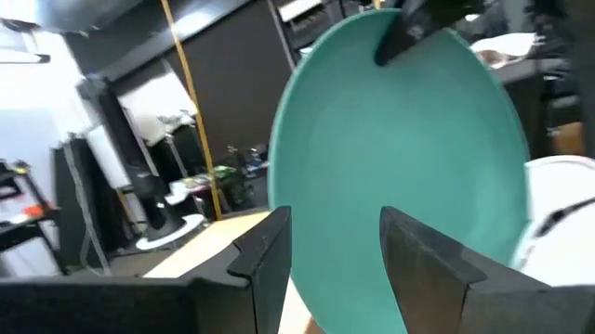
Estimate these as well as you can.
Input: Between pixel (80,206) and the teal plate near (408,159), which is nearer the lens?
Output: The teal plate near (408,159)
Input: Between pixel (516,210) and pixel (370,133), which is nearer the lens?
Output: Pixel (370,133)
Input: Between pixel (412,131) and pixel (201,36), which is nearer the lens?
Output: Pixel (412,131)
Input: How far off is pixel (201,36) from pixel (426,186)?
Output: 316.2 cm
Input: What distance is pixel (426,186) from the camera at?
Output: 23.7 cm
